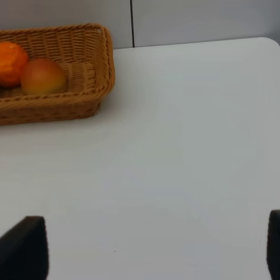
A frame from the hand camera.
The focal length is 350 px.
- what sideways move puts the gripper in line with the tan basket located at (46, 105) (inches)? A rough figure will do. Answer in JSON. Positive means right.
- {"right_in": -5}
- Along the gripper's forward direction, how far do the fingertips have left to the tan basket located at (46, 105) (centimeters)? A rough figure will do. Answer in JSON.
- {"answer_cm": 37}
